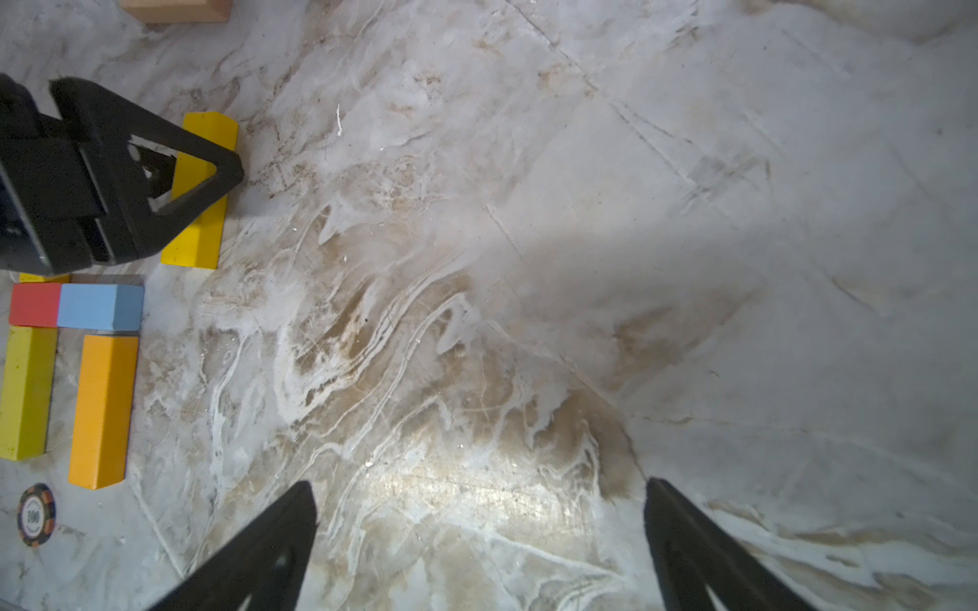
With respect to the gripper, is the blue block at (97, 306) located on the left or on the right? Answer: left
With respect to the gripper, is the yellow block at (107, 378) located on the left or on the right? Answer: left
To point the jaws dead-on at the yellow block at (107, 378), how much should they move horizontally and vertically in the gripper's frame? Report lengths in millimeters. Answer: left: 241 mm, down: 50 mm
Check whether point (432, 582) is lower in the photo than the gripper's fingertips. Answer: yes
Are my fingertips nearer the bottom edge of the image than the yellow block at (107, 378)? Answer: yes
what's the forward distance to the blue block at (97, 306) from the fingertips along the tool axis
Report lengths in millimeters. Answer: 137 mm
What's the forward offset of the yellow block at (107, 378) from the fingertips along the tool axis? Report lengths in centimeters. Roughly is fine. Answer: 11 cm
